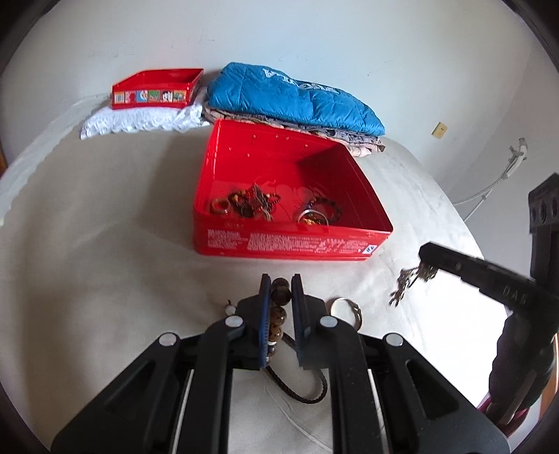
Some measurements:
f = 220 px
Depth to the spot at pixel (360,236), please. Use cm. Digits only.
24.6
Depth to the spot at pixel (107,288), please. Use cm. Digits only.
16.8
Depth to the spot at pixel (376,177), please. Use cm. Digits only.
48.9
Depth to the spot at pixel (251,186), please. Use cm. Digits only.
33.1
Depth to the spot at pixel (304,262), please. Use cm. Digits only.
26.8
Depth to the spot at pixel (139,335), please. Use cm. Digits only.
15.5
